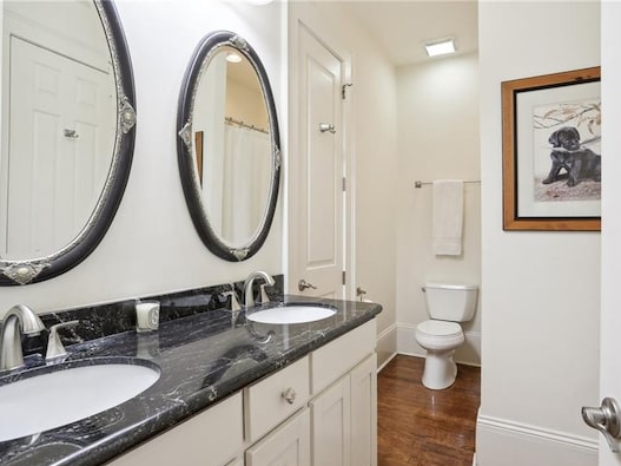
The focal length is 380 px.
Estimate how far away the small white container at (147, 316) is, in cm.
121.0
